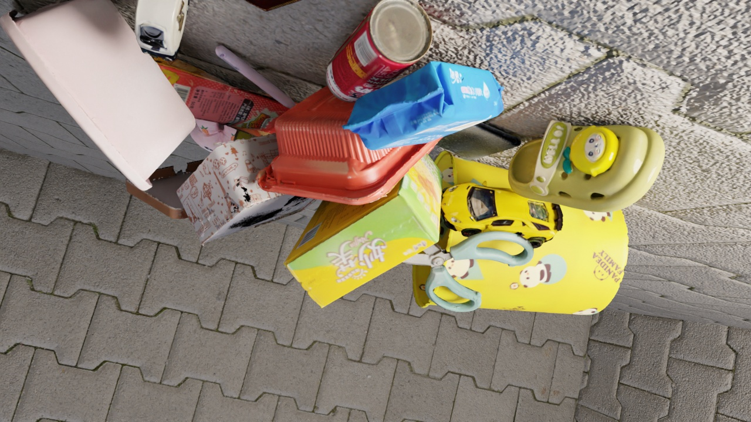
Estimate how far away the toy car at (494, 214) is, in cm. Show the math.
Edges: (441, 202), (562, 227)
Real size ≈ 15.1 cm
Size in the image = √((562 − 441)² + (227 − 202)²) = 124 px
Focal length ≈ 540 px
Depth = focal length × real size / size in the image = 540 × 15.1 / 124 = 65.8 cm
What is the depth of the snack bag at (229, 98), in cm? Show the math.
Edges: (157, 61), (283, 113)
Real size ≈ 18.3 cm
Size in the image = √((283 − 157)² + (113 − 61)²) = 136 px
Depth = focal length × real size / size in the image = 540 × 18.3 / 136 = 72.7 cm
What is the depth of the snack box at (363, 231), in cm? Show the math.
Edges: (285, 265), (440, 177)
Real size ≈ 21.2 cm
Size in the image = √((440 − 285)² + (265 − 177)²) = 178 px
Depth = focal length × real size / size in the image = 540 × 21.2 / 178 = 64.3 cm
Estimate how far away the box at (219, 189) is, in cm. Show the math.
Edges: (133, 195), (276, 138)
Real size ≈ 20.4 cm
Size in the image = √((276 − 133)² + (195 − 138)²) = 154 px
Depth = focal length × real size / size in the image = 540 × 20.4 / 154 = 71.5 cm
